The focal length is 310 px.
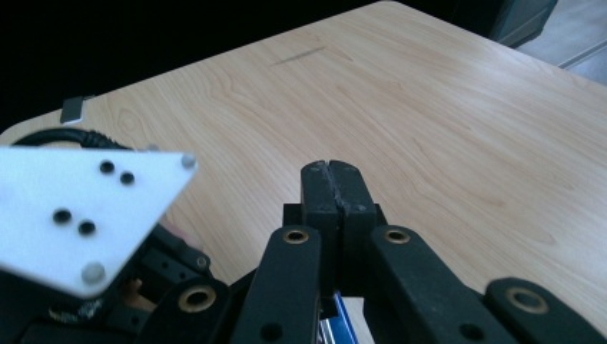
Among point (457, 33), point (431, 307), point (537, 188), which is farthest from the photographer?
point (457, 33)

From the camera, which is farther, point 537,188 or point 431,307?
point 537,188

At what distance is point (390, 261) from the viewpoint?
2.49 inches

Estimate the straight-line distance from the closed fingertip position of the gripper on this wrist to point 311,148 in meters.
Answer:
0.196

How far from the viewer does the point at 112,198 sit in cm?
10.0

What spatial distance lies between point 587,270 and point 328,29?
41.6cm

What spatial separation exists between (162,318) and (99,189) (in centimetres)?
6.5

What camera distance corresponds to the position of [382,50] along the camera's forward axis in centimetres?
42.7

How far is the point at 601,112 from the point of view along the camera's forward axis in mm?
327

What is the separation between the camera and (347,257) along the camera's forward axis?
0.258ft

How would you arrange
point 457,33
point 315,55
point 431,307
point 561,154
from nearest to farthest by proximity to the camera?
1. point 431,307
2. point 561,154
3. point 315,55
4. point 457,33

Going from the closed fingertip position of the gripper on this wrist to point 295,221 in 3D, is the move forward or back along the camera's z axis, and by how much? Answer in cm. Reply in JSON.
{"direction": "back", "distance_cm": 2.6}

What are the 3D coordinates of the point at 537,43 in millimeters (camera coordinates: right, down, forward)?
(1227, -668, 1614)

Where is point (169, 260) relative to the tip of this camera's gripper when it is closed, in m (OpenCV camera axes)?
(-0.076, 0.038, 0.043)

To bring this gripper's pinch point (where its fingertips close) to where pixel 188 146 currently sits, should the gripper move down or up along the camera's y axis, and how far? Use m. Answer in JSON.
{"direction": "up", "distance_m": 0.031}

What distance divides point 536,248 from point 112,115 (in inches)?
16.71

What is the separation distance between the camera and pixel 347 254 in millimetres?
78

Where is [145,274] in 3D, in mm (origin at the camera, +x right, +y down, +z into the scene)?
(-77, 50, 151)

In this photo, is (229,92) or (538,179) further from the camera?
(229,92)

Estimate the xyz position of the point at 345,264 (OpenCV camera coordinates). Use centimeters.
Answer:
(1.1, 2.4, 7.9)

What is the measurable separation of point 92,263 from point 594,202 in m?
0.342

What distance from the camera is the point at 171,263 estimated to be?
0.155 meters

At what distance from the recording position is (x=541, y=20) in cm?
153.8

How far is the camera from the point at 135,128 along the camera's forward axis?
0.334 metres

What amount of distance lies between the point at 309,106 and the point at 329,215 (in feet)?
0.932

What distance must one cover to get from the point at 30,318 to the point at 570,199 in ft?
1.158

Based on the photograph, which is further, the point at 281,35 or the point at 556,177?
the point at 281,35
